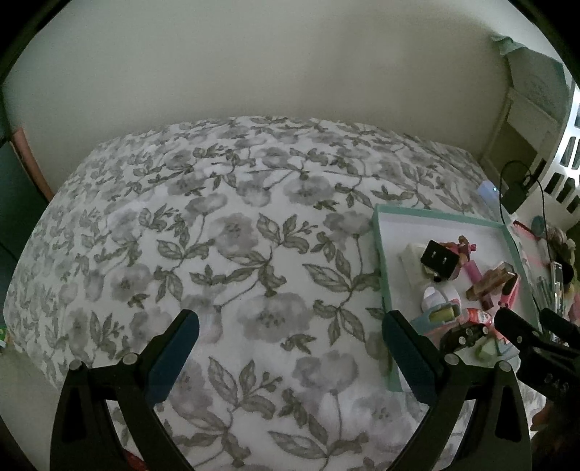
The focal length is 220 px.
Question: How far is point (313, 198) from point (208, 392) (millimetres)? No need to be exact. Spell it out.
Answer: two hundred eighty-seven millimetres

Question: Is the floral bedspread seen at (224, 253) more remote from the camera than point (344, 117)?
Answer: no

Question: Does the camera see the tray seen at (384, 261) from a shorter distance than point (369, 240)?
Answer: yes

Question: Point (190, 284) — depth (millimetres)? No need to be exact. Spell it out.
Answer: two hundred forty-nine millimetres

